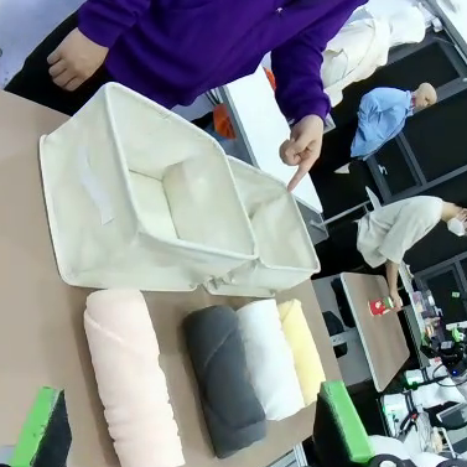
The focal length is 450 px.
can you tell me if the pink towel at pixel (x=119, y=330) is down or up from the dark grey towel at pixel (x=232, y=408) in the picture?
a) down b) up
b
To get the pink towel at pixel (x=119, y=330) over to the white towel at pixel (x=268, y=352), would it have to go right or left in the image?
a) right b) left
a
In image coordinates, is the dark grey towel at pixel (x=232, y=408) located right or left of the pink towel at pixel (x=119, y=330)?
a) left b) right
b
